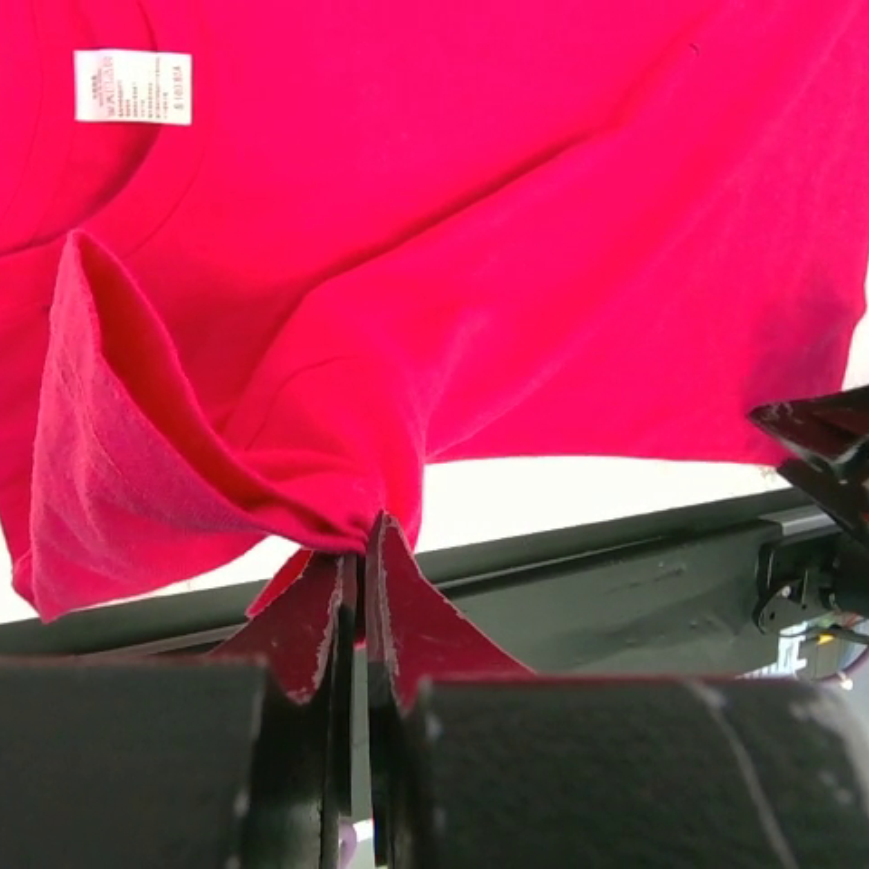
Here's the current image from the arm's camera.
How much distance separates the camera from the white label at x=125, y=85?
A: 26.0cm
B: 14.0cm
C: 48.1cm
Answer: A
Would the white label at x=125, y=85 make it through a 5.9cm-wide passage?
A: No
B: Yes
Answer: B
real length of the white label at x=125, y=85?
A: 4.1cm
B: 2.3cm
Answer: A
